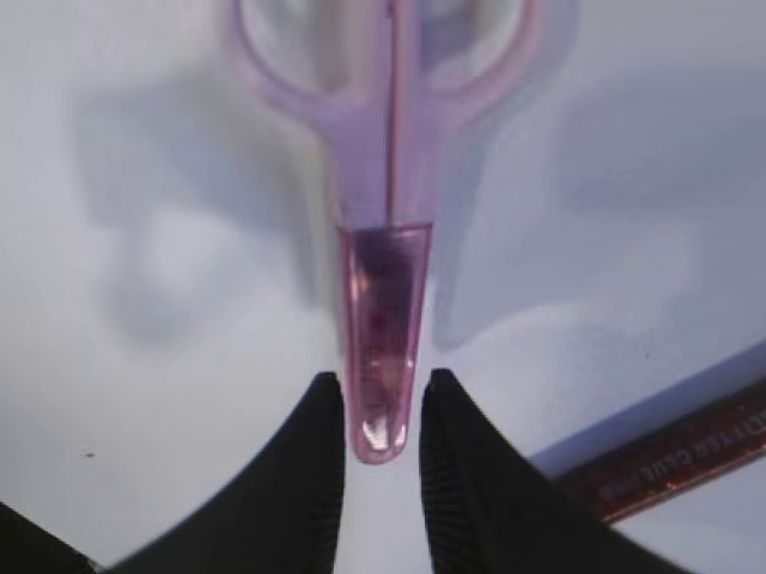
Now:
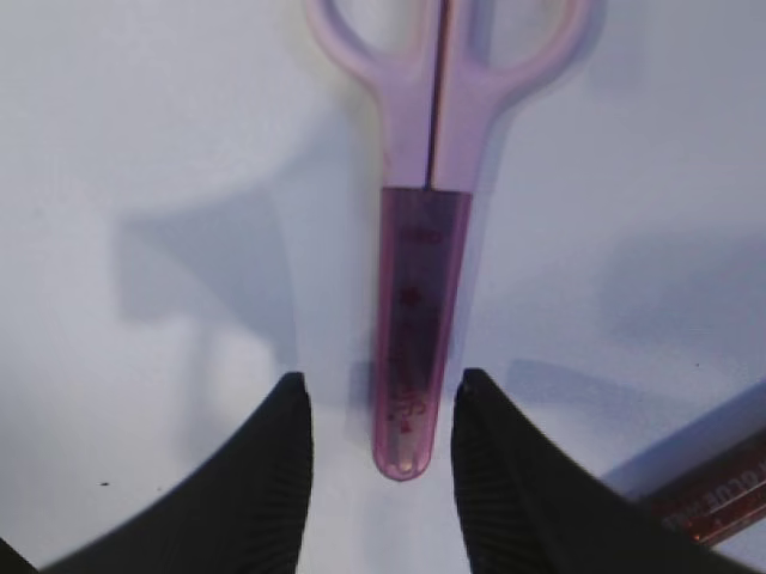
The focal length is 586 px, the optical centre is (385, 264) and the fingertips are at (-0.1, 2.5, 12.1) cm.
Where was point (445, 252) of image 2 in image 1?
[409, 278]
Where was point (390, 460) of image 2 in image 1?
[366, 445]
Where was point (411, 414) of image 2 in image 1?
[384, 404]
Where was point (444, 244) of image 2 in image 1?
[408, 272]
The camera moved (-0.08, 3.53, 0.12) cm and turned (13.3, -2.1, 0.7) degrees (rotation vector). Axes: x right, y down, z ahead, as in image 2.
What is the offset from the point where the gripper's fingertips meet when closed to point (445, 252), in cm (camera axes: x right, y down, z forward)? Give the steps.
In image 1: (409, 278)
Lens distortion: small
With the camera's turn undone = (409, 278) rotated by (-13.3, 2.1, -0.7) degrees = (433, 417)
Parallax in y = 417 - 252 = 165 px
Pixels from centre = 417 - 264 = 153 px
Depth = (focal length * move down - pixels from centre * move ahead) / parallax = (586 * 3.53 - 153 * 0.12) / 165 = (2068.58 - 18.36) / 165 = 2050.22 / 165 = 12.4 cm
Right of the camera = (x - centre x) * depth / focal length = (445 - 385) * 12.4 / 586 = 1.3 cm
Down from the camera = (y - centre y) * depth / focal length = (252 - 264) * 12.4 / 586 = -0.3 cm
Offset = (right, down, depth) - fingertips = (1.3, -0.3, 12.4) - (-0.1, 2.5, 12.1) = (1.4, -2.8, 0.3) cm
Between the fingers? no
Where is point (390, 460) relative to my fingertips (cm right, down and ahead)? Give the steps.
In image 1: (366, 445)
Lens distortion: small
With the camera's turn undone = (366, 445) rotated by (-13.3, 2.1, -0.7) degrees = (390, 609)
Parallax in y = 609 - 460 = 149 px
Pixels from centre = 609 - 264 = 345 px
Depth = (focal length * move down - pixels from centre * move ahead) / parallax = (586 * 3.53 - 345 * 0.12) / 149 = (2068.58 - 41.4) / 149 = 2027.18 / 149 = 13.6 cm
Right of the camera = (x - centre x) * depth / focal length = (390 - 385) * 13.6 / 586 = 0.1 cm
Down from the camera = (y - centre y) * depth / focal length = (460 - 264) * 13.6 / 586 = 4.5 cm
Offset = (right, down, depth) - fingertips = (0.1, 4.5, 13.6) - (-0.1, 2.5, 12.1) = (0.2, 2.0, 1.5) cm
Between the fingers? no
